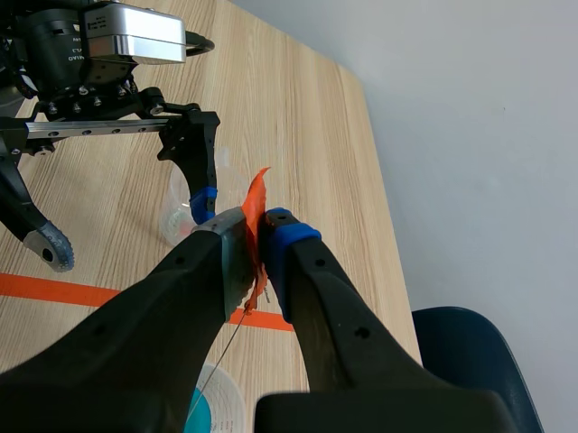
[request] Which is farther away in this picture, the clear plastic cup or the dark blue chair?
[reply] dark blue chair
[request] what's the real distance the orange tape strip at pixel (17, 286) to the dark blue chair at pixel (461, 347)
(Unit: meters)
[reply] 0.606
